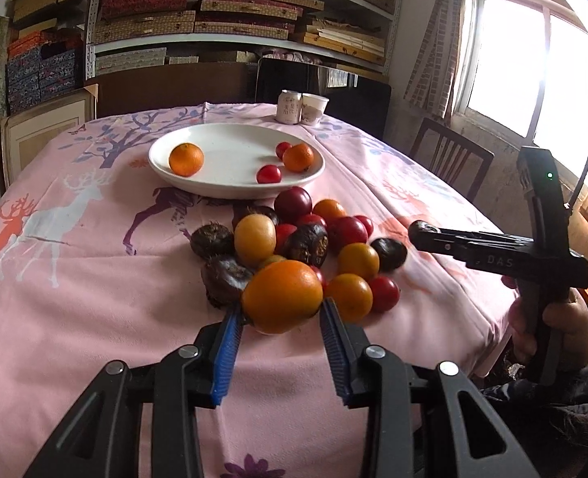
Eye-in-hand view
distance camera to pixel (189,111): 59.8 centimeters
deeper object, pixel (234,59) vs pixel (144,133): pixel (234,59)
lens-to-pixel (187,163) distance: 28.7 centimeters
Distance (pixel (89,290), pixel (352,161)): 46.6 centimeters
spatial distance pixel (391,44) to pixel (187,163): 192.1 centimeters
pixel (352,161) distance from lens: 46.7 centimeters
